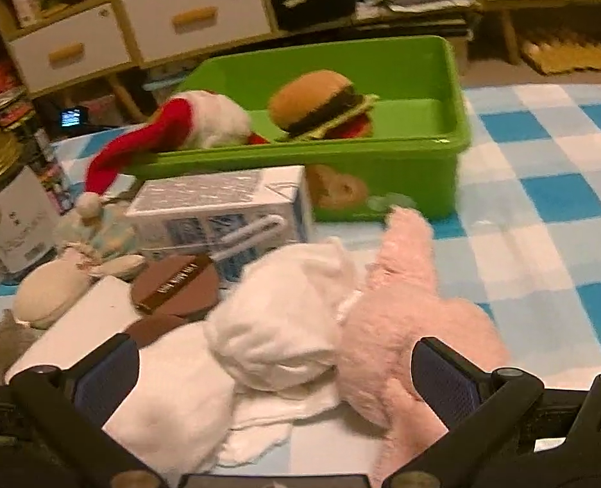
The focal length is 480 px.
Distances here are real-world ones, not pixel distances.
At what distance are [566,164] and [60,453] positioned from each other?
1.232 ft

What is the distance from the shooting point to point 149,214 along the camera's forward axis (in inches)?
10.68

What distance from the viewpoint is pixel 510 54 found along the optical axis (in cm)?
115.4

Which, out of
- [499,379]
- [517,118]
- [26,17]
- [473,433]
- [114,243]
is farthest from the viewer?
[26,17]

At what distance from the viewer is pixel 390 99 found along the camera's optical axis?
0.457m

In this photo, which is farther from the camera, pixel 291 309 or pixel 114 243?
pixel 114 243

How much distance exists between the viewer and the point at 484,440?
0.068 m

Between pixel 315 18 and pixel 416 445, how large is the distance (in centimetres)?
109.4

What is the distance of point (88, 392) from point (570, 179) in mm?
344

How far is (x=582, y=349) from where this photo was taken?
214mm

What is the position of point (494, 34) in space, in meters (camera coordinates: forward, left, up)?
(1.178, -0.553, 0.585)

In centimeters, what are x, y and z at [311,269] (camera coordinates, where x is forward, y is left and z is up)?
(22.9, -0.5, -1.2)

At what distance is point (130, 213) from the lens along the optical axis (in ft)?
0.900

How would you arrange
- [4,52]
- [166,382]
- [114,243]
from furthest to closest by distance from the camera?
[4,52] → [114,243] → [166,382]

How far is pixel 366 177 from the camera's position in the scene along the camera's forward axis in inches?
11.78

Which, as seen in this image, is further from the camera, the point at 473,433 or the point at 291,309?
the point at 291,309

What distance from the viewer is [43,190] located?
36.2 cm

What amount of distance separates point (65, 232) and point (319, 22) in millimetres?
954

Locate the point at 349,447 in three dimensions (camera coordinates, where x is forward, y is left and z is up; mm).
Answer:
(205, -23, -93)

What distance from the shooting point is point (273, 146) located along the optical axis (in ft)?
0.975

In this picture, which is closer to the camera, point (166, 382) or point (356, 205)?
point (166, 382)

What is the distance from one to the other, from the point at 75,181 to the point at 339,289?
366mm

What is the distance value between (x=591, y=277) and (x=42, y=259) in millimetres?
403
